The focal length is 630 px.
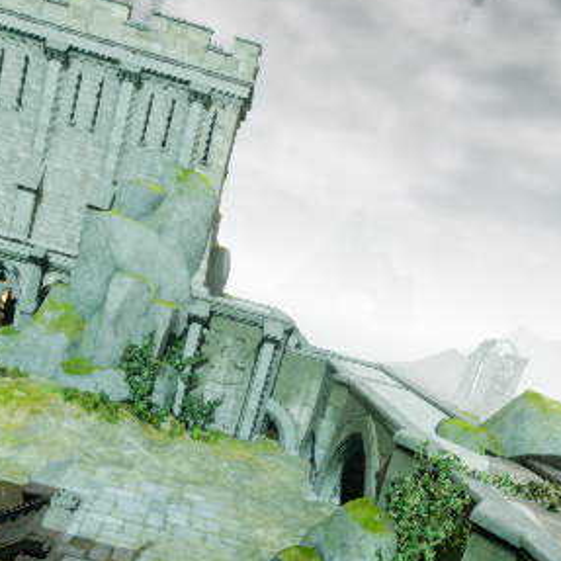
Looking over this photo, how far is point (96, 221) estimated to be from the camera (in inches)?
1087

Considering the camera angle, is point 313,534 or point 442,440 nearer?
point 313,534

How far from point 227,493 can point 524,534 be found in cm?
1397

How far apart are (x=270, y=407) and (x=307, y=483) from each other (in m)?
5.31

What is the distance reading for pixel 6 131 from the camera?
28.8 metres

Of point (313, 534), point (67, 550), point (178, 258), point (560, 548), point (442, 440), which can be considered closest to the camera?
point (560, 548)

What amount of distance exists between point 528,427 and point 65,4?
25.0m

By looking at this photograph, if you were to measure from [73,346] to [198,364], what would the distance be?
18.9 ft

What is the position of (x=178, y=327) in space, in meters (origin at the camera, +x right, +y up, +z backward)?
(-4.61, -2.20, -27.97)

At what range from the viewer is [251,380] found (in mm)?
29008

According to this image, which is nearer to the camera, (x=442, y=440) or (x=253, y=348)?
(x=442, y=440)

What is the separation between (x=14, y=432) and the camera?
20.9 m

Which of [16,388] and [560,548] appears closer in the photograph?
[560,548]

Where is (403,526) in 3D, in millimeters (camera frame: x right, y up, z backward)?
(2835, -5659, -13774)

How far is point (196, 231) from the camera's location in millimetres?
28621

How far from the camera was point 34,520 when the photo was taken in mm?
15358

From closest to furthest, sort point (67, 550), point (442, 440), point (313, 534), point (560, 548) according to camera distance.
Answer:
point (560, 548) < point (67, 550) < point (313, 534) < point (442, 440)

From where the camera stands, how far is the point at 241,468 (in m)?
24.6

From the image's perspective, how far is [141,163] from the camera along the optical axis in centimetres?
2929

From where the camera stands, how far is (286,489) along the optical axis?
24.0 m

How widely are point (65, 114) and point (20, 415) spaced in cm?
1397

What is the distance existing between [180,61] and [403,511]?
72.4ft

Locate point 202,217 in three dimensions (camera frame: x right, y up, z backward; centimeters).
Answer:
(-355, 257, -2868)
